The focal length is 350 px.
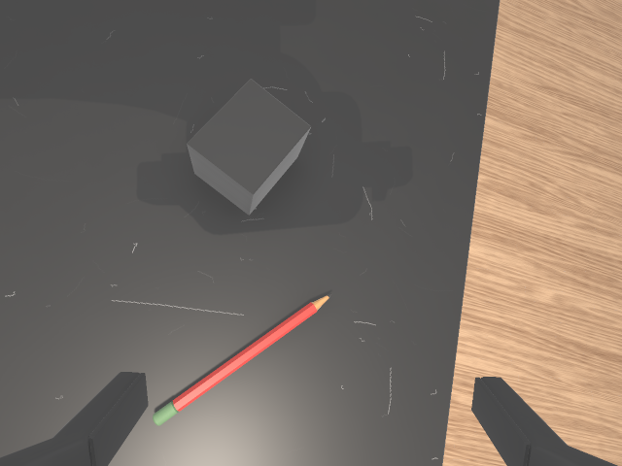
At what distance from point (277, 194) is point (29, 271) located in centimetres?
18.1

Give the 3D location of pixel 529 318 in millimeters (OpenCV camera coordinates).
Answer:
(778, 307, 1233)

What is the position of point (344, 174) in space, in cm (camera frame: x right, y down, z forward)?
(2.9, -5.2, 30.3)

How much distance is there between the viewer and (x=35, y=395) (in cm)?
22.2

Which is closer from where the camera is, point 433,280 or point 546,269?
point 433,280

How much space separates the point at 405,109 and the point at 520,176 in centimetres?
126.3

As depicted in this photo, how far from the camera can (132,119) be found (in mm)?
272

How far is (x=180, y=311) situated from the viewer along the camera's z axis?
251 mm

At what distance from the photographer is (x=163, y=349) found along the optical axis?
24.4 cm

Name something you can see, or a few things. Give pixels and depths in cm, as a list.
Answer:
- box (248, 146): 23.1 cm
- pencil (236, 362): 24.5 cm

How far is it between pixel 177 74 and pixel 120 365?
0.230 metres

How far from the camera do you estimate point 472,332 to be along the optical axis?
117.2 cm

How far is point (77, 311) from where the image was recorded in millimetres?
237

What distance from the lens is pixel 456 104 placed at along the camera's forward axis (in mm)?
347

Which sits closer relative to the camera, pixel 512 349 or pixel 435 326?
pixel 435 326

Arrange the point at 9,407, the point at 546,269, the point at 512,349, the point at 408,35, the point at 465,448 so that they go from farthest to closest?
the point at 546,269
the point at 512,349
the point at 465,448
the point at 408,35
the point at 9,407

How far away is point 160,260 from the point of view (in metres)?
0.255

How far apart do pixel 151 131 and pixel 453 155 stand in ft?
0.888
